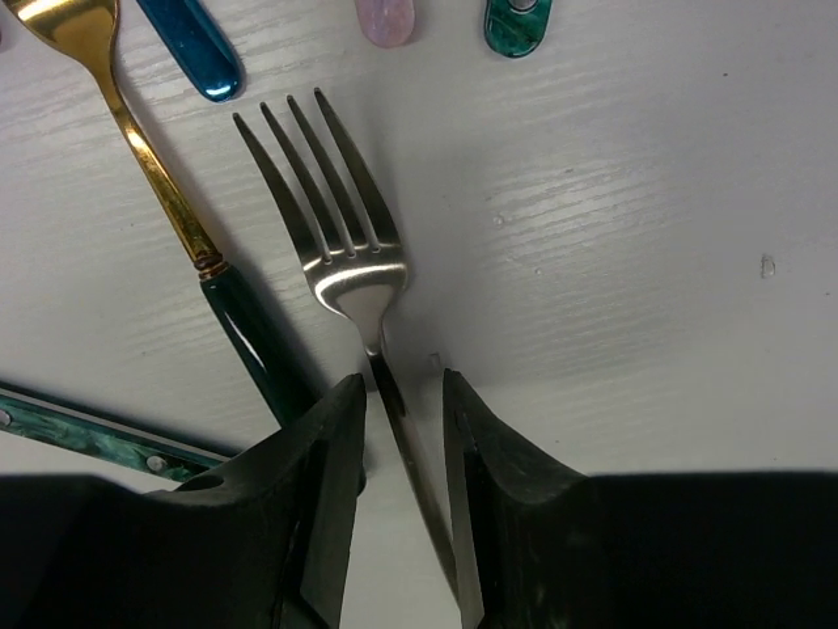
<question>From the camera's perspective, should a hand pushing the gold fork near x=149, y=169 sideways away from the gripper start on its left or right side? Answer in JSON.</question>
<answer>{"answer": "right"}</answer>
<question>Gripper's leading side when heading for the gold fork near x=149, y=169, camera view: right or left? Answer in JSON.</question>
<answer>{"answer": "left"}</answer>
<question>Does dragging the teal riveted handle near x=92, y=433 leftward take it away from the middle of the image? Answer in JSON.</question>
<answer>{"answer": "yes"}</answer>
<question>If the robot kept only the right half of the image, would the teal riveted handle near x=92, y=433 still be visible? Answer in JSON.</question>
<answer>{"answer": "no"}</answer>
